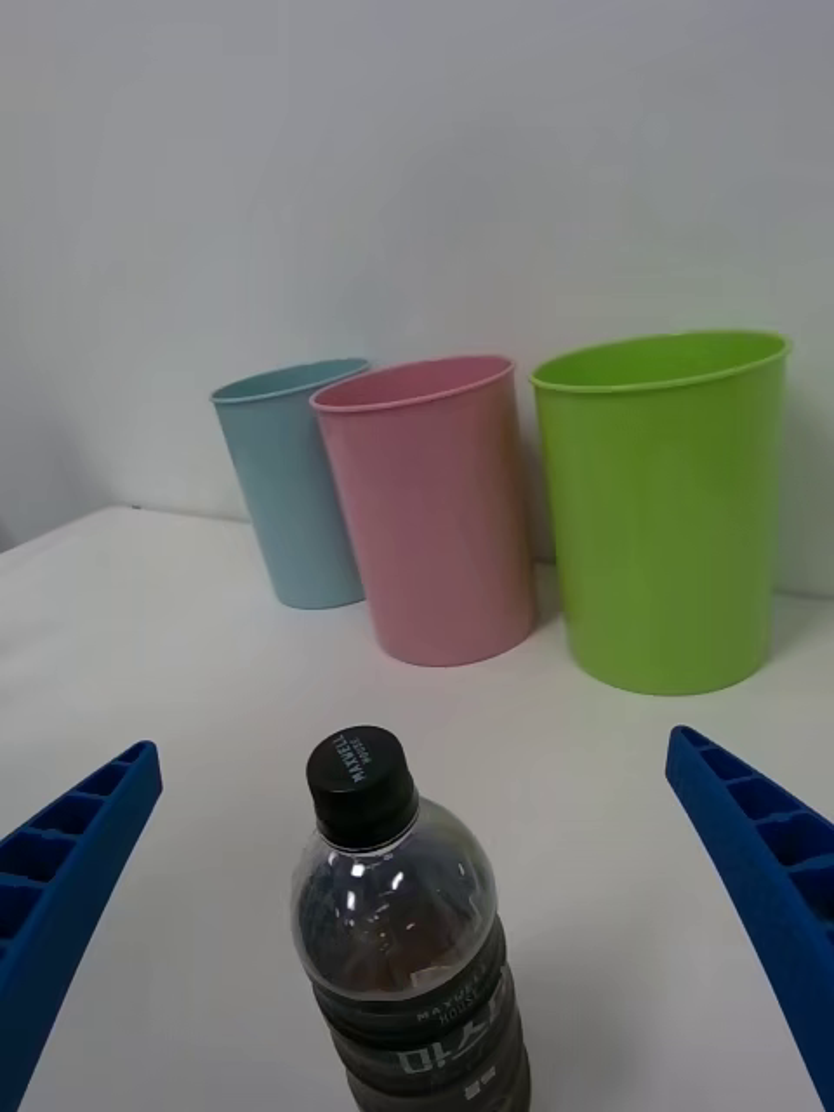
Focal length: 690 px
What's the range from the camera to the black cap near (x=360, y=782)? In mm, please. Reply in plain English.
The estimated depth of the black cap near (x=360, y=782) from the camera is 193 millimetres.
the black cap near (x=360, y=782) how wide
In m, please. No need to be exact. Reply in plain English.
The real-world width of the black cap near (x=360, y=782) is close to 0.03 metres.
